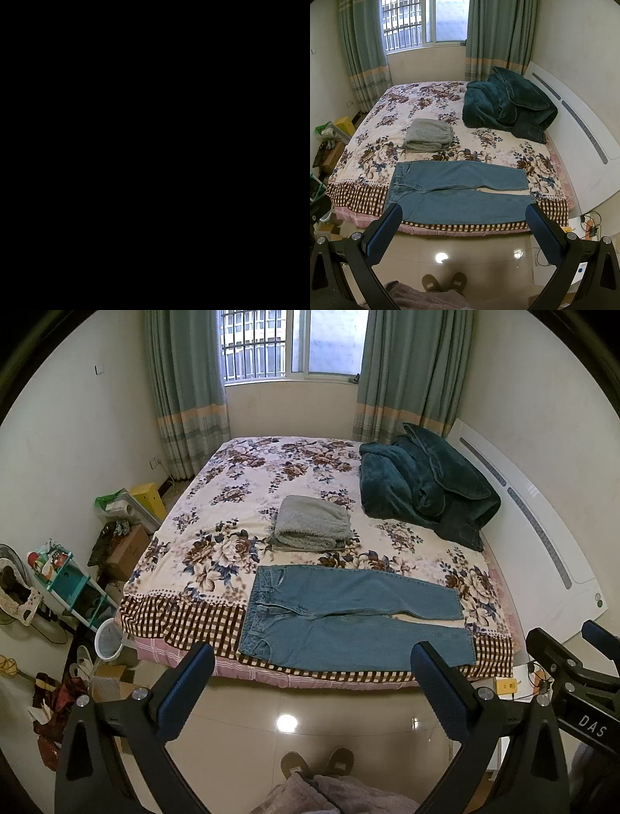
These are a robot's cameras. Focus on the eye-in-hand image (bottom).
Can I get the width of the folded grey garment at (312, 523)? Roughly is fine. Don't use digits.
Thirty-three centimetres
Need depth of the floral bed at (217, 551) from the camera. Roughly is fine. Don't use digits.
Ninety-nine centimetres
